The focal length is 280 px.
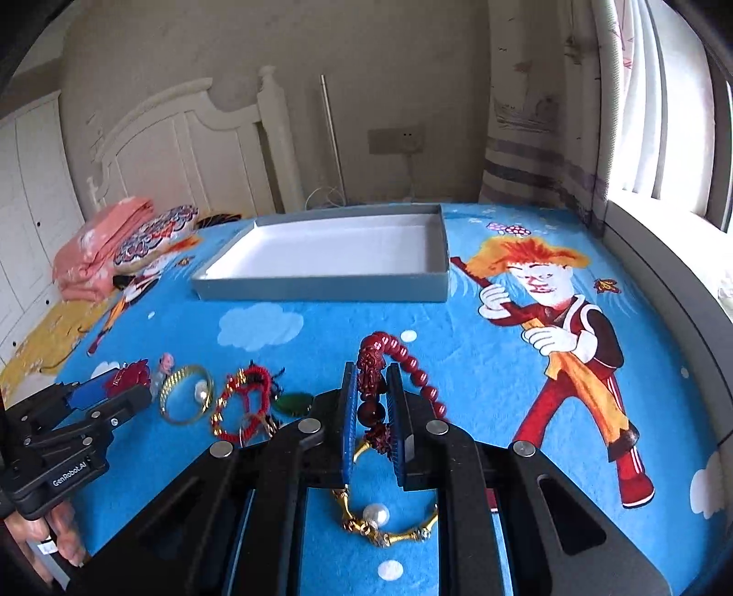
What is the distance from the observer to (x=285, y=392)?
197 mm

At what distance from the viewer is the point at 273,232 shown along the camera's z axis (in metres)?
0.423

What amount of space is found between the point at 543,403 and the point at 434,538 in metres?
0.112

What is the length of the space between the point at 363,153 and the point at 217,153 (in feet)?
1.901

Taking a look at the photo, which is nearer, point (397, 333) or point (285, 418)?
point (285, 418)

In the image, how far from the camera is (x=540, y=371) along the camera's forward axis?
0.177 m

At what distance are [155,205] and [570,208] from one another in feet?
5.308

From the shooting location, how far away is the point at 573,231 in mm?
336

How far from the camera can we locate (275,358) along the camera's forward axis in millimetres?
225

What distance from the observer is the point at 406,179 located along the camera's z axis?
89.1cm

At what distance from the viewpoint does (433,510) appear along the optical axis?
0.394ft

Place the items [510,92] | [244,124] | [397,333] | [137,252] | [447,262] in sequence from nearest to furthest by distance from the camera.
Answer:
[397,333] < [447,262] < [510,92] < [137,252] < [244,124]

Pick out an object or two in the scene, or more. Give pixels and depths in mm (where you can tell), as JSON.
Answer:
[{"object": "open box", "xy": [321, 289], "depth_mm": 264}, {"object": "dark red bead bracelet", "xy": [403, 362]}]

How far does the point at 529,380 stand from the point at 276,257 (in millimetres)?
330

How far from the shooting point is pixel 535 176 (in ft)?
1.635

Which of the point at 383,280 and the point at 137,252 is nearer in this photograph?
the point at 383,280

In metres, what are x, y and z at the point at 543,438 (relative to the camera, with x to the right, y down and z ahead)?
(0.110, 0.085, 0.138)

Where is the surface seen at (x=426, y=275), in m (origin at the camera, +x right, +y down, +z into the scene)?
(0.049, -0.023, 0.234)
